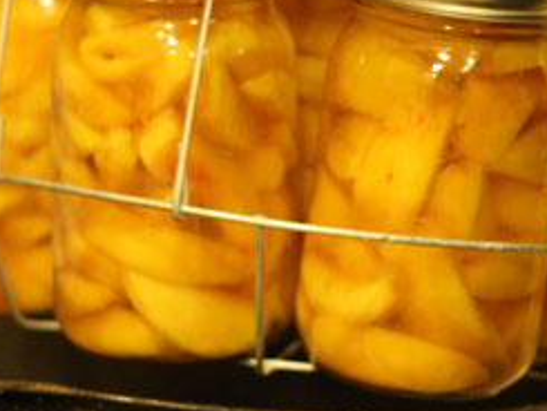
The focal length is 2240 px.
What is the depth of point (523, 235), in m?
0.889
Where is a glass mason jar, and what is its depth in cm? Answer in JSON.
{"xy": [436, 168], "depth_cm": 86.7}
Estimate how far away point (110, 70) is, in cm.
89.7
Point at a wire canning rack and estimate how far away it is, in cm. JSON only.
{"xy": [181, 199], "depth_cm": 88.3}
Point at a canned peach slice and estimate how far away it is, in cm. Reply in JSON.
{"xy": [394, 358], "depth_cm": 88.4}
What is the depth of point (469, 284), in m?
0.881
